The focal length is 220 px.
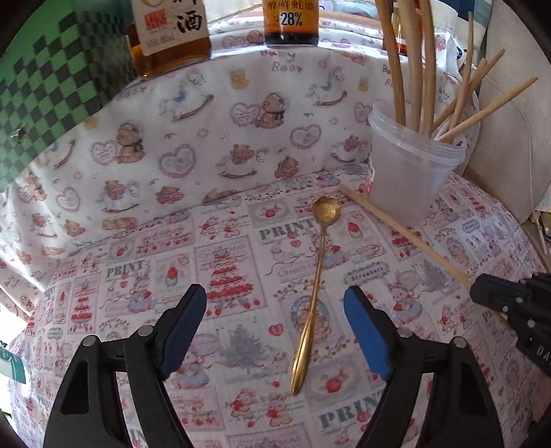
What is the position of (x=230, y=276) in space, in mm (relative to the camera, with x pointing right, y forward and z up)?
(-37, 173, -43)

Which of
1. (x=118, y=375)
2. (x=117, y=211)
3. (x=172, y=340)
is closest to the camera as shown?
(x=172, y=340)

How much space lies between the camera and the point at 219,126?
6.79 inches

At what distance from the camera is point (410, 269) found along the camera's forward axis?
164 mm

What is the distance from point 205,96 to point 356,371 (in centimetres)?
23.8

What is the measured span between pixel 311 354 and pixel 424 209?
0.557 ft

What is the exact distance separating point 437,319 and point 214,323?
0.184m

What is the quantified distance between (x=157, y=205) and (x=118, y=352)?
18.1 centimetres

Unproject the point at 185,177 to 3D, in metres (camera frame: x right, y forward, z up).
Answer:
(-0.087, 0.193, 0.046)

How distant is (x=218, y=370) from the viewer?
0.123m

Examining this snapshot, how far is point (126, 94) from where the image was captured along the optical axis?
119mm

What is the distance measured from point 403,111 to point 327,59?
92mm

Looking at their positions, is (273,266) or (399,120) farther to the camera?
(273,266)

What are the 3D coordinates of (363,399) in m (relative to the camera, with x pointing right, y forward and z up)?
(0.061, 0.101, -0.118)

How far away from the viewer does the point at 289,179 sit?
0.818 feet

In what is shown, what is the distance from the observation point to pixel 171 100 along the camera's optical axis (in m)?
0.138

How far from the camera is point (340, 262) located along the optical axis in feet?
0.574

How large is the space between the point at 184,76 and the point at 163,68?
2.6 centimetres

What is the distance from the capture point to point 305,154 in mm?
232

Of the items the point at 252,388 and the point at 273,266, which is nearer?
the point at 252,388

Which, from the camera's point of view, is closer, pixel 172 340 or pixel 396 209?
pixel 172 340

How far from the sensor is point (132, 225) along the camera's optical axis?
0.696ft

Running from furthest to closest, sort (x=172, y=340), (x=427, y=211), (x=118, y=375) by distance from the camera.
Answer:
1. (x=427, y=211)
2. (x=118, y=375)
3. (x=172, y=340)
